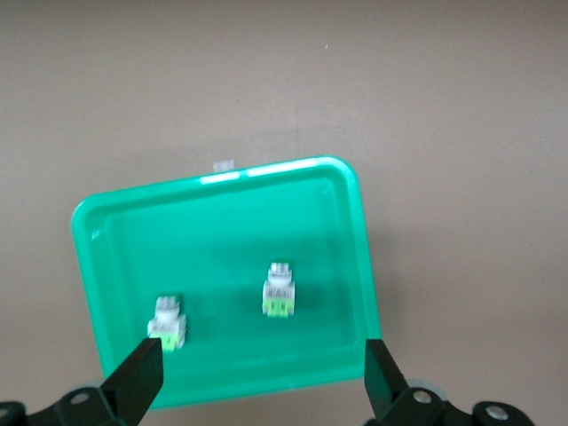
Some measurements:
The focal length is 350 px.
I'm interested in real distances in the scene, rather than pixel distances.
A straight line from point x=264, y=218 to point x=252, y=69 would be 17.6 centimeters long.
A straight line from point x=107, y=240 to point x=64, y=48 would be 23.3 centimeters long.
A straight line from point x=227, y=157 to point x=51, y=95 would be 22.4 centimeters long.
